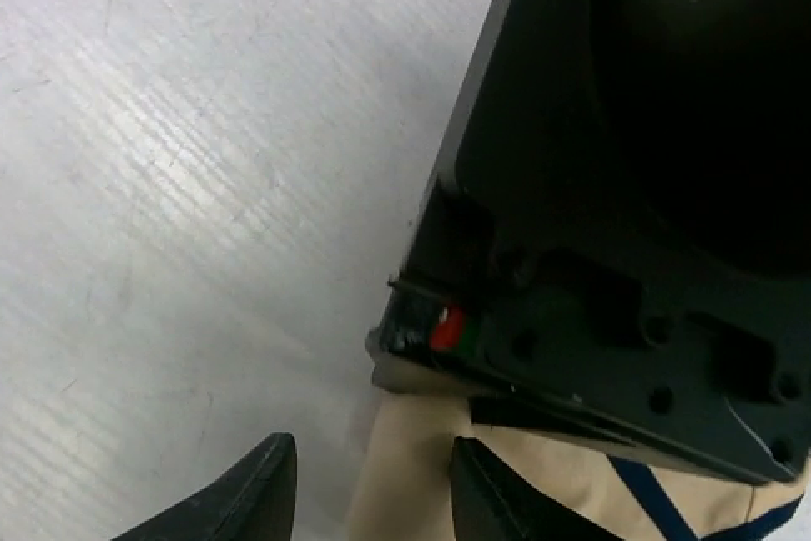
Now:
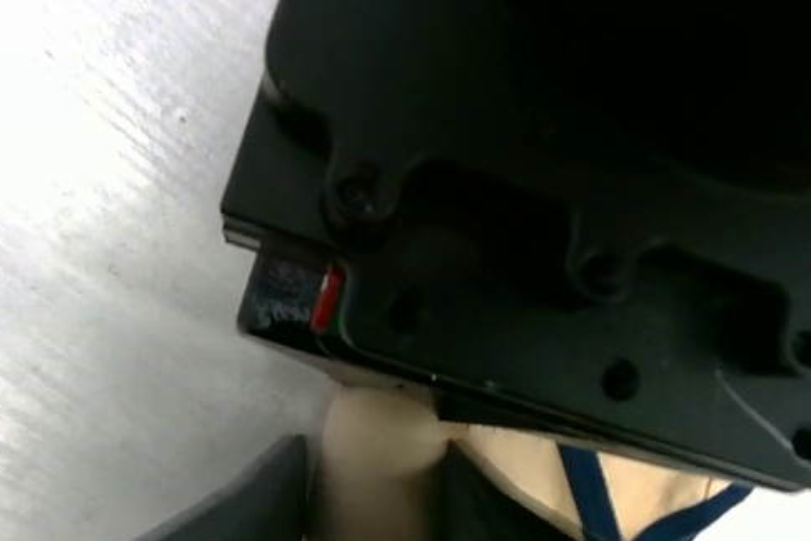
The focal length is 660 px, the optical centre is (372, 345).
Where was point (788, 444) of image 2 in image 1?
moved
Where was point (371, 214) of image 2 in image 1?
moved
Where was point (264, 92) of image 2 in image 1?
moved
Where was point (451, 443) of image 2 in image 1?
on the gripper
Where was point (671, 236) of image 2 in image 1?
moved
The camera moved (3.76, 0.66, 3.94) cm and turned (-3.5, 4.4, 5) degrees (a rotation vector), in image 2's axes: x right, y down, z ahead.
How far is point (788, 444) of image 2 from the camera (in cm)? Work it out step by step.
Same point in image 1: it moved, so can't triangulate
Depth ≈ 6.1 cm
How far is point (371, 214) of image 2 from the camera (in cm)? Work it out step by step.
Same point in image 1: it moved, so can't triangulate
Depth ≈ 5.1 cm
